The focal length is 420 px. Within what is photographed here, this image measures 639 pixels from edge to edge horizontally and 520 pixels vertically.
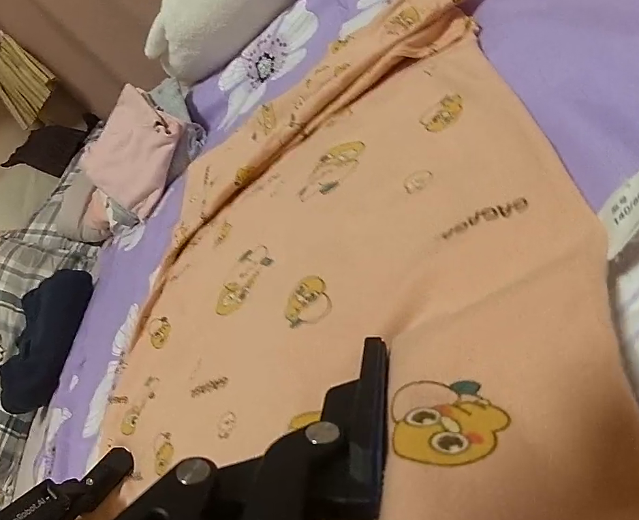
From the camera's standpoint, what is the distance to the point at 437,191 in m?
0.156

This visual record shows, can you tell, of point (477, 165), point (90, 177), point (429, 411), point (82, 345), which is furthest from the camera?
point (90, 177)

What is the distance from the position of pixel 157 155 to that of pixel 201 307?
1.675 ft

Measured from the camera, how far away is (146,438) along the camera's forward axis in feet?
0.731

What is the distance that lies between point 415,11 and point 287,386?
10.45 inches

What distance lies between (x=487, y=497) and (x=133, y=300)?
0.457 m

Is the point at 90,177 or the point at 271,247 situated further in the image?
the point at 90,177

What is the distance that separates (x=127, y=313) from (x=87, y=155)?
0.489 meters

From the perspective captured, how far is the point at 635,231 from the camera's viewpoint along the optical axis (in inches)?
3.20

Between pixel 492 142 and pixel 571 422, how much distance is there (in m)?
0.114

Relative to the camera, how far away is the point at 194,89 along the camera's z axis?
75.3 cm

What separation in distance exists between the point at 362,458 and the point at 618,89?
5.73 inches

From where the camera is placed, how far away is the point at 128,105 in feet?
2.352

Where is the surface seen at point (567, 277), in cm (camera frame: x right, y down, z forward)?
(6.3, 0.5, 9.3)

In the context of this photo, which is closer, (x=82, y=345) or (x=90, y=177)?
(x=82, y=345)

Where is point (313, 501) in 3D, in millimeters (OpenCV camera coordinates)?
(-3, 44, 68)

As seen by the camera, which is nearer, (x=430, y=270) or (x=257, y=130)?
(x=430, y=270)

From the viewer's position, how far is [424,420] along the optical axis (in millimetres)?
82

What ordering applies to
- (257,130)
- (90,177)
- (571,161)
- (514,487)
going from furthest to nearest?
(90,177) > (257,130) > (571,161) > (514,487)

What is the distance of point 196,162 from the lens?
0.479 metres

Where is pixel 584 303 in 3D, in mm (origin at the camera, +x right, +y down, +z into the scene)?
(62, 11, 85)

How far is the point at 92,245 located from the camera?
3.502 ft

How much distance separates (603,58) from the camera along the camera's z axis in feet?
0.409
